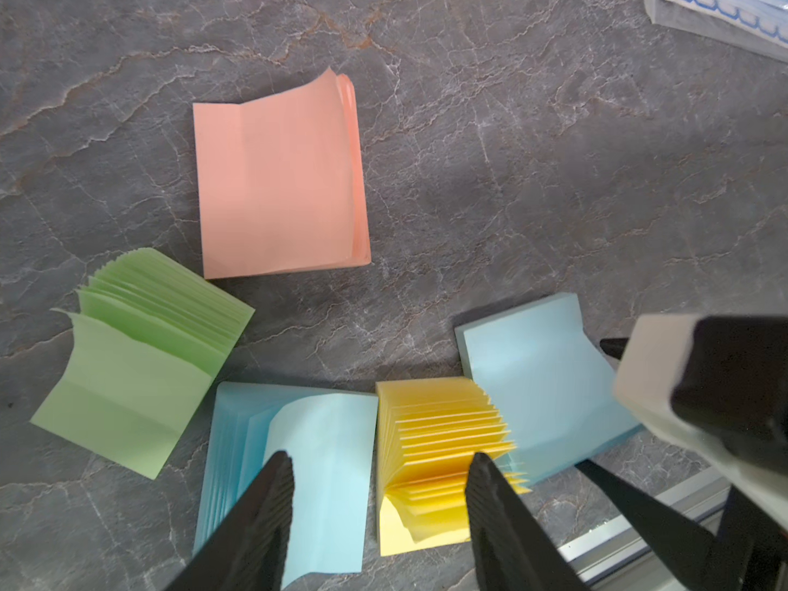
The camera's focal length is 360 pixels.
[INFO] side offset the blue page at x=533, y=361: 9.2 centimetres to the right
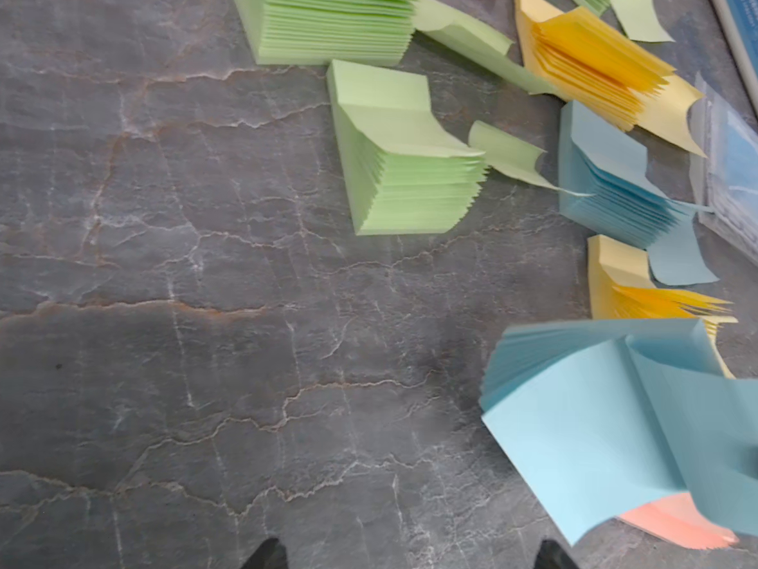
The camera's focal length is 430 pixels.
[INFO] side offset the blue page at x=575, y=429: 6.1 centimetres to the right
